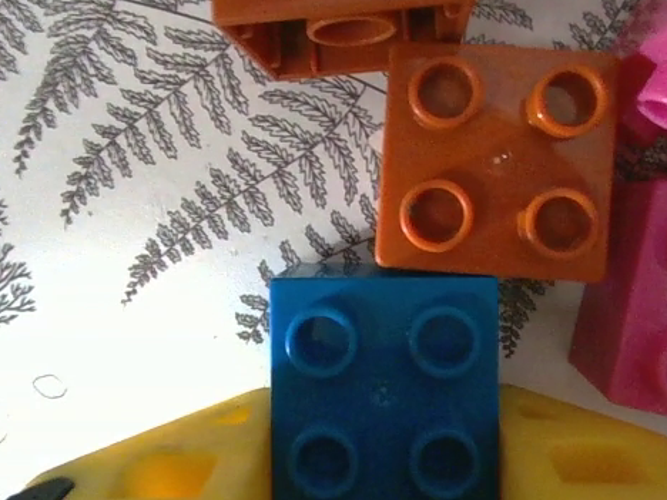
<question>Suppose the fingers open to 1 cm. Is the orange lego seen at (496, 181) narrow enough to slip between them? Answer in JSON.</question>
<answer>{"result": false}</answer>
<question>which way does the blue lego seen at (386, 353) move in the image to get to the orange lego seen at (496, 181), up or down? Answer in JSON.</question>
<answer>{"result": "up"}</answer>
<question>I need the orange lego seen at (496, 181) at the blue lego seen at (386, 353). Do I move it left or right in the picture? Answer in JSON.</question>
<answer>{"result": "left"}</answer>
